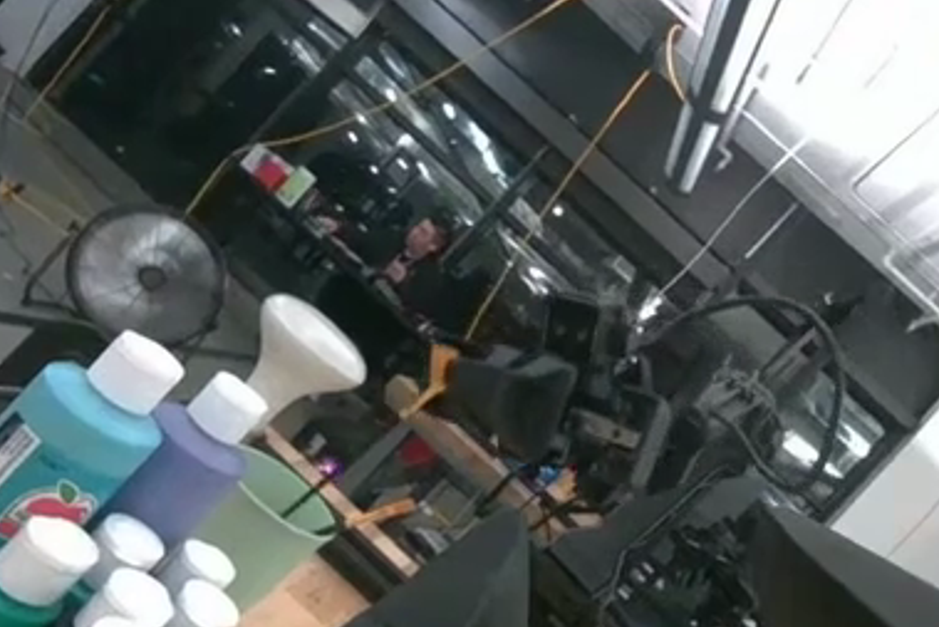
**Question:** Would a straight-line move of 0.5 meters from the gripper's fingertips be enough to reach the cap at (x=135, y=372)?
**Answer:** yes

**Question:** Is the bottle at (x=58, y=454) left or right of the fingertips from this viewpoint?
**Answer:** left

